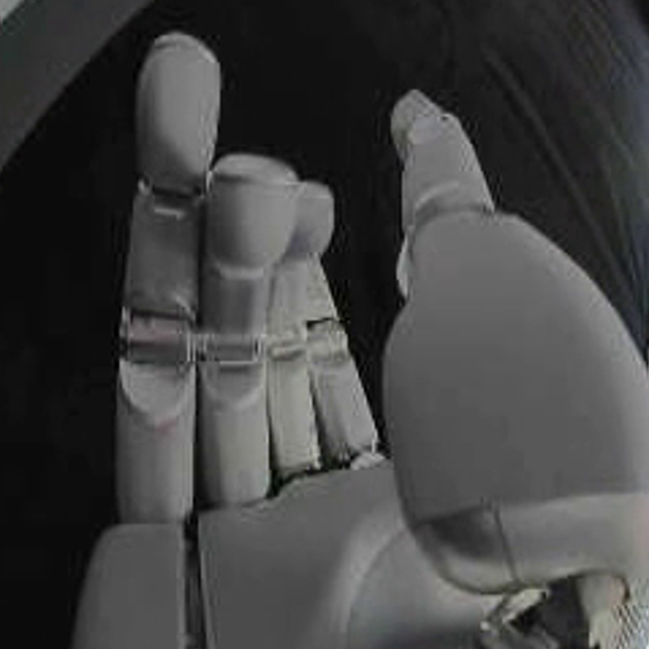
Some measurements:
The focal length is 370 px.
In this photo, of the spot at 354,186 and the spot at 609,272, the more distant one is the spot at 609,272.
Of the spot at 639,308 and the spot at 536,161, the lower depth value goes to the spot at 536,161.
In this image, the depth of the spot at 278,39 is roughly fifty-seven centimetres.
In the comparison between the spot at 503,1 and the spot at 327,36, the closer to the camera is the spot at 327,36.
